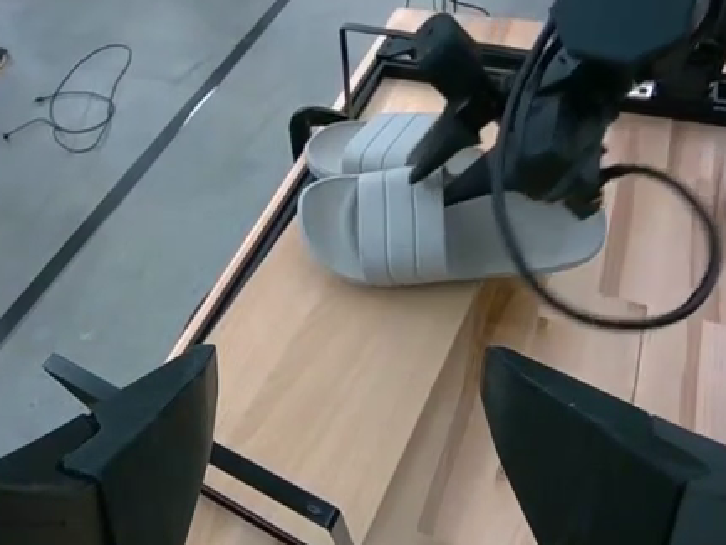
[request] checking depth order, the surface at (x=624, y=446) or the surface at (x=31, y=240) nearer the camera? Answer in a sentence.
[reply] Of the surface at (x=624, y=446) and the surface at (x=31, y=240), the camera is closer to the surface at (x=624, y=446).
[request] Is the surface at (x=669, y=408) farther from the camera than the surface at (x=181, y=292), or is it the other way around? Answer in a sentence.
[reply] Checking the surface at (x=669, y=408) against the surface at (x=181, y=292), the farther from the camera turns out to be the surface at (x=181, y=292).
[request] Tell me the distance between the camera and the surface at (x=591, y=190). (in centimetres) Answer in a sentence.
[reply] Looking through the camera, the surface at (x=591, y=190) is about 35.5 centimeters away.
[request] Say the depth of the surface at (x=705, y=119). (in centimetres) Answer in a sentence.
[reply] In camera coordinates, the surface at (x=705, y=119) has a depth of 68.4 centimeters.
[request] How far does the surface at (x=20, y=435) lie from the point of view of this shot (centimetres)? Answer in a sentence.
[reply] The surface at (x=20, y=435) appears at a camera distance of 145.2 centimeters.
